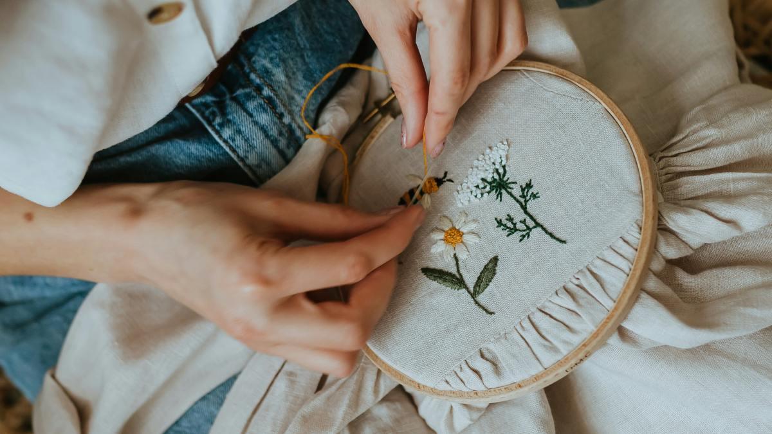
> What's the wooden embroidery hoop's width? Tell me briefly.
Something like 161 mm.
